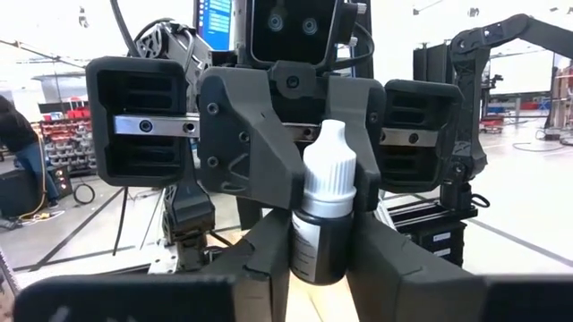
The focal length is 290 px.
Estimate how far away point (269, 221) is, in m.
0.087
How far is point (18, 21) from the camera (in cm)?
391.3
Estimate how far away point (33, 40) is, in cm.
404.2
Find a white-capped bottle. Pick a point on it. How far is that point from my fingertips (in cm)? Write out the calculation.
Where the fingertips would meet: pixel (315, 214), depth: about 11.0 cm
White-capped bottle: pixel (323, 217), depth: about 8.1 cm
Ahead = object depth - fingertip depth = 8.1 - 11.0 = -2.9 cm
Right of the fingertips: about -0.1 cm
Down from the fingertips: about -0.4 cm
Total distance = sqrt(ahead^2 + right^2 + down^2) = sqrt((-2.9)^2 + (-0.1)^2 + (-0.4)^2) = 2.9 cm
